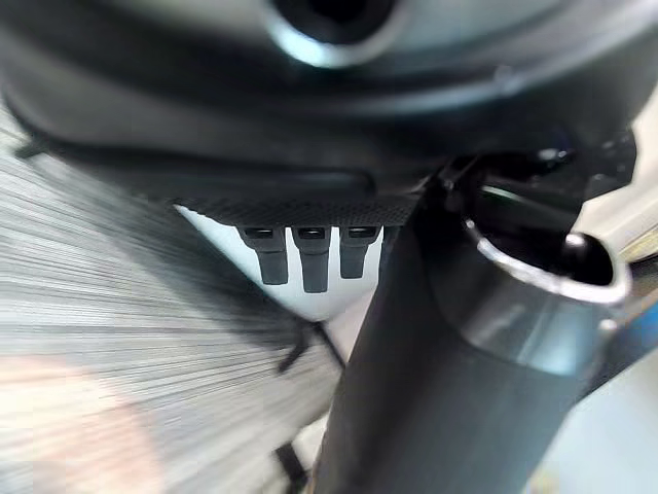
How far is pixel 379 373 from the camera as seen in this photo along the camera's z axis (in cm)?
7.6

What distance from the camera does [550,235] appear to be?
63mm

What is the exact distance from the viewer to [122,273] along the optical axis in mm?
423

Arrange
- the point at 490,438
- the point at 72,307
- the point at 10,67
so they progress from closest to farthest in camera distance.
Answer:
the point at 10,67 < the point at 490,438 < the point at 72,307

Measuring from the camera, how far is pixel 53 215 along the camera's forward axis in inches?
15.06

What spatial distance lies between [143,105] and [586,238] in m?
0.085

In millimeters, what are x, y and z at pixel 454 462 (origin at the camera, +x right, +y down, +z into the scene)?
(25, 45, 69)

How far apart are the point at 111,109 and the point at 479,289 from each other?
6.8 centimetres

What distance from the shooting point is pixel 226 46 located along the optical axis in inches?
1.66

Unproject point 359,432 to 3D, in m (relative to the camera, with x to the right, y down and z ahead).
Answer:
(0.004, 0.045, 0.082)

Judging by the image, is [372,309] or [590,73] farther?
[372,309]

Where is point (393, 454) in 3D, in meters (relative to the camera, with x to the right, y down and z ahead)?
(0.012, 0.047, 0.075)

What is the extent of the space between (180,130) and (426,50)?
0.040 metres

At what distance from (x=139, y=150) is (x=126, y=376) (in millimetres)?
386

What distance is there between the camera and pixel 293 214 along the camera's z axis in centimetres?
8.8

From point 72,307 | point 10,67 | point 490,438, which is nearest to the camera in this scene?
point 10,67

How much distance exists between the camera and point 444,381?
0.213 feet

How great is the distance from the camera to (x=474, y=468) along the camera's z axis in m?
0.069

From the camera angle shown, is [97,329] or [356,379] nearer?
[356,379]

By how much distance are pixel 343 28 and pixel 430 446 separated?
80 mm

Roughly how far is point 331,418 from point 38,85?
0.100m

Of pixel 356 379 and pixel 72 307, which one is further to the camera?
pixel 72 307

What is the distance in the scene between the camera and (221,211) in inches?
3.33
